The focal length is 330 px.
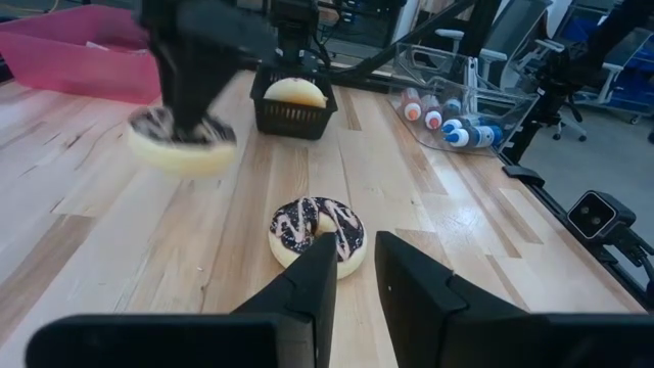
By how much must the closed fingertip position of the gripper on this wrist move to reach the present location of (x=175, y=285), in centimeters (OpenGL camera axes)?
(-12.1, -5.2, -12.7)

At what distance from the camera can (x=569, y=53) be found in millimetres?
700

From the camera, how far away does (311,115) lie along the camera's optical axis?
0.432 metres

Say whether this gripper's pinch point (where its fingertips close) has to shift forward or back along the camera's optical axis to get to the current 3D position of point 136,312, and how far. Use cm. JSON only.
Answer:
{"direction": "forward", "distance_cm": 10.5}

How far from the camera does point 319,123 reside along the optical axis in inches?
17.51

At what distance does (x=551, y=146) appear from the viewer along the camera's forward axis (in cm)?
322.0

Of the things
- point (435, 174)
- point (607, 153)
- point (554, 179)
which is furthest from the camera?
point (607, 153)

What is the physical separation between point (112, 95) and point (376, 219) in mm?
391

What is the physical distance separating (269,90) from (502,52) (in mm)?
2440

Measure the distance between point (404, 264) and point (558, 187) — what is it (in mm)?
2979

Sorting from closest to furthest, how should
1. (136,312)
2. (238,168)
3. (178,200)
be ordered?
1. (136,312)
2. (178,200)
3. (238,168)

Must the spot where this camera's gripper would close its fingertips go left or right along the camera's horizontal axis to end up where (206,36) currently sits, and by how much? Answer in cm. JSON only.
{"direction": "left", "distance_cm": 8.1}

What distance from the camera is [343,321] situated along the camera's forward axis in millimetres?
239

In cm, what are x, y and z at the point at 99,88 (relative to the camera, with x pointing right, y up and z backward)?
(-30.7, 13.2, -43.8)

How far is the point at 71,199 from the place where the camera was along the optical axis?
11.21 inches

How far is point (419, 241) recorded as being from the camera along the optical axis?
330 millimetres

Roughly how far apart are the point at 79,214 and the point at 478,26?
28.71 inches

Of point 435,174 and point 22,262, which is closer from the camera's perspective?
point 22,262

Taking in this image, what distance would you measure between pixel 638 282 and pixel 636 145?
4.718 m

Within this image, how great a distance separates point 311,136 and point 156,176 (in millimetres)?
205

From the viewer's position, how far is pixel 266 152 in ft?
1.362

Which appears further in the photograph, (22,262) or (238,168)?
(238,168)

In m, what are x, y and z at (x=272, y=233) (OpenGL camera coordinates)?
(-0.045, -0.037, -0.265)

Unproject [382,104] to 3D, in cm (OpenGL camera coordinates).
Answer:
(10.6, 16.3, -65.8)

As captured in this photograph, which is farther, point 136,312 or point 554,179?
point 554,179

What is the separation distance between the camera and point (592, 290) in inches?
12.51

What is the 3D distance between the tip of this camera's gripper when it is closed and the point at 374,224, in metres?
0.234
